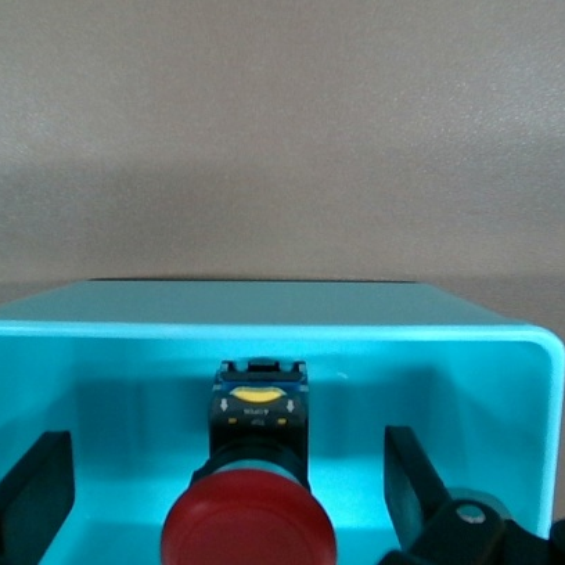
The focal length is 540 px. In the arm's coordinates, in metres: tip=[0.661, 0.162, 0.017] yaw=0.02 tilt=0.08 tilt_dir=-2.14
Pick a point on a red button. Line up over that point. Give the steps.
Red button: pixel (237, 517)
Going straight down, the gripper lands at: (238, 403)
Gap right in the image: about 0.007 m
Gap up in the image: about 0.013 m (measured in the arm's xy plane; from this camera angle, the point appears below the landing spot)
Image right, in the arm's axes = (cos(yaw), sin(yaw)) = (cos(0.02), sin(0.02)) = (1.000, 0.020)
Image up, in the arm's axes = (-sin(yaw), cos(yaw)) = (-0.020, 1.000)
Move = gap right * image right + gap up * image up = 0.007 * (1.000, 0.020) + 0.013 * (-0.020, 1.000) = (0.007, 0.013) m
New position = tip + move = (0.661, 0.162) + (0.007, 0.013) = (0.668, 0.175) m
Length of the move = sqrt(0.007^2 + 0.013^2) = 0.015 m
Lined up to begin with (within 0.02 m)? 0.015 < 0.02, so yes
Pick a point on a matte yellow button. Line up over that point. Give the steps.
Matte yellow button: pixel (252, 395)
Going straight down, the gripper lands at: (238, 403)
Gap right in the image: about 0.007 m
Gap up in the image: about 0.022 m
Image right, in the arm's axes = (cos(yaw), sin(yaw)) = (cos(0.02), sin(0.02)) = (1.000, 0.020)
Image up, in the arm's axes = (-sin(yaw), cos(yaw)) = (-0.020, 1.000)
Move = gap right * image right + gap up * image up = 0.007 * (1.000, 0.020) + 0.022 * (-0.020, 1.000) = (0.007, 0.022) m
New position = tip + move = (0.661, 0.162) + (0.007, 0.022) = (0.668, 0.184) m
Length of the move = sqrt(0.007^2 + 0.022^2) = 0.023 m
Lined up to begin with (within 0.02 m)? 0.023 >= 0.02, so no
